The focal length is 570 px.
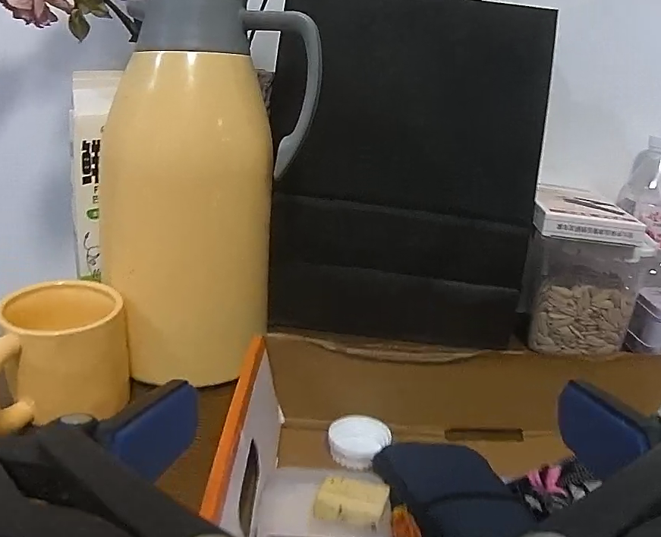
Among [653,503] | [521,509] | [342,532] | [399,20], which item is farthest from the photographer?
[399,20]

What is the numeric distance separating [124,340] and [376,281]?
9.64 inches

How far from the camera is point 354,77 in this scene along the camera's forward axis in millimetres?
497

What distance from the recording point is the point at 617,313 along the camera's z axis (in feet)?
1.631

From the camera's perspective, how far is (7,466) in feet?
0.273

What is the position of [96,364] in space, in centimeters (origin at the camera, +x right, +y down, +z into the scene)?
(-15.8, 6.5, 35.5)

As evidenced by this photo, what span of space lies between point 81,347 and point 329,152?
0.286 m

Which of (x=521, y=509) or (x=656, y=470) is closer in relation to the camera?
(x=656, y=470)

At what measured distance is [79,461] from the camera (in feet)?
0.266

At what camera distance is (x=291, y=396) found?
1.253ft

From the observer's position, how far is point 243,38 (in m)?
0.397

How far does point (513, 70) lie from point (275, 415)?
13.72 inches

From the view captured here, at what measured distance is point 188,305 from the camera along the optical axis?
0.407m

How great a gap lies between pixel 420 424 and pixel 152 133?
10.92 inches

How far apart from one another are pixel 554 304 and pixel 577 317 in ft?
0.090

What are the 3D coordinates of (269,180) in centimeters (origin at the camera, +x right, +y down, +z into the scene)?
(-4.8, -6.7, 43.0)

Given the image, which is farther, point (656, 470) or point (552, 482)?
point (552, 482)

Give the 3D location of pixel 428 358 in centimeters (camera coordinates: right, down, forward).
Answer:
(6.5, 6.1, 37.1)

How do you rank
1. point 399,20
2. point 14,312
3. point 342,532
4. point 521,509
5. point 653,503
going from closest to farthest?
point 653,503 < point 342,532 < point 521,509 < point 14,312 < point 399,20

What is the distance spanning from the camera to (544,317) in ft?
1.696

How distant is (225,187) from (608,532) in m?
0.367

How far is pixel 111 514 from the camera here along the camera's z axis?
2.74 inches

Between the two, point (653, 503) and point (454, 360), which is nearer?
point (653, 503)
